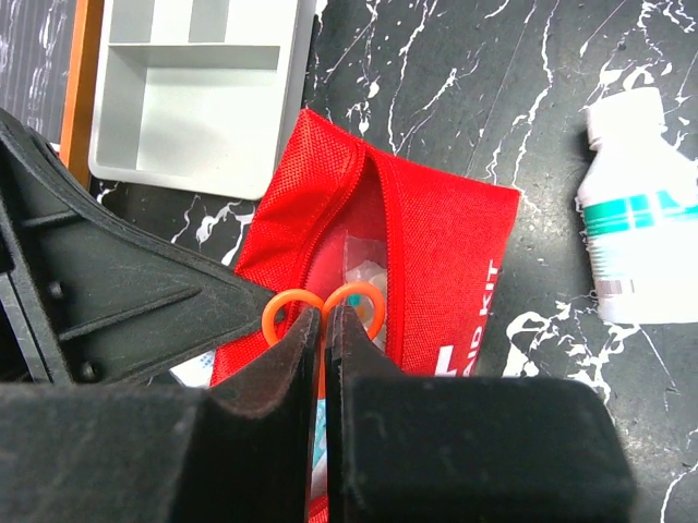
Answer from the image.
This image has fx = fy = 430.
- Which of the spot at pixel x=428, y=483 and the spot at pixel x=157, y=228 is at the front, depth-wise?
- The spot at pixel x=428, y=483.
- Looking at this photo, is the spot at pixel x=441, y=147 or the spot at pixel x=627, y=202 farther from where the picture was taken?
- The spot at pixel x=441, y=147.
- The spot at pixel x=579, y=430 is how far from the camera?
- ~3.2 cm.
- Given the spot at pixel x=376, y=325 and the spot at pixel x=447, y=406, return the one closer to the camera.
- The spot at pixel x=447, y=406.
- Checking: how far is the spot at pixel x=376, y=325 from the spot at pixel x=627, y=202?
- ~12.0 cm.
